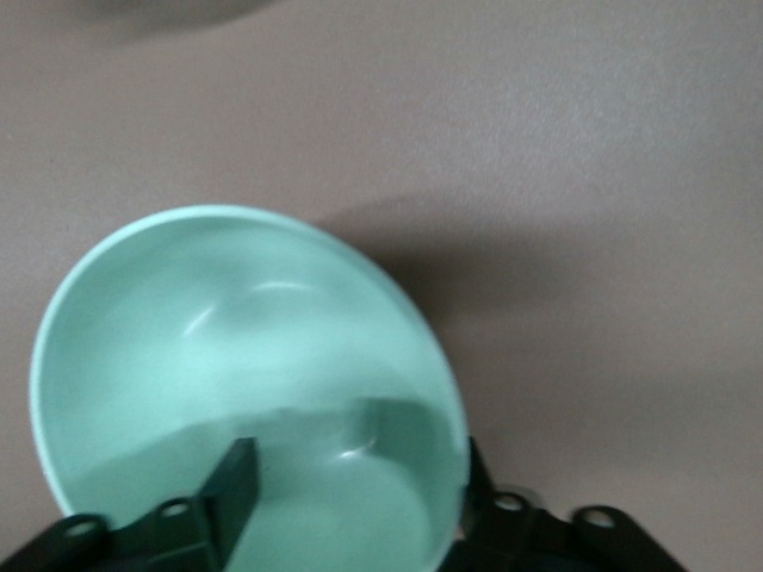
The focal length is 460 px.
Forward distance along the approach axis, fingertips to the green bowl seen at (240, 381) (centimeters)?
2.1 cm
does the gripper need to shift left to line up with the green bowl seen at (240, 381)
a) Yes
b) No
a
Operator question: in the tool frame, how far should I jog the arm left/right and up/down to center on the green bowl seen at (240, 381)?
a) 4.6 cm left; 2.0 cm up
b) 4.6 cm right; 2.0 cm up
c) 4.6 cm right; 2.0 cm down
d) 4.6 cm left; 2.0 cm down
a
